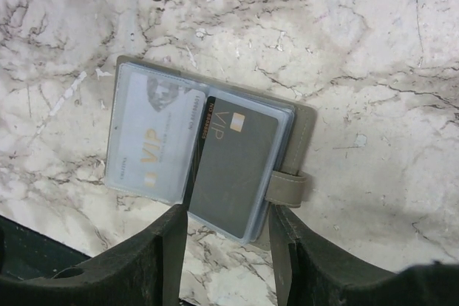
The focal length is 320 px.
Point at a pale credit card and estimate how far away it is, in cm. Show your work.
Location: (159, 106)
Edge pixels: (137, 194), (164, 75)
Size in the image = √((164 - 137)² + (194 - 75)²) = 122 px
Physical size ≈ 9.1 cm
Depth = focal length × physical size / size in the image = 320 × 9.1 / 122 = 23.9 cm
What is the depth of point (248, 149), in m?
0.207
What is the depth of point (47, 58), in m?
0.286
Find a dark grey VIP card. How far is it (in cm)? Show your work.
Location: (242, 128)
Edge pixels: (215, 224), (244, 107)
Size in the image = √((244 - 215)² + (224 - 107)²) = 121 px
Physical size ≈ 8.3 cm
Depth = focal length × physical size / size in the image = 320 × 8.3 / 121 = 22.0 cm
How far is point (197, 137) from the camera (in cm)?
22.5
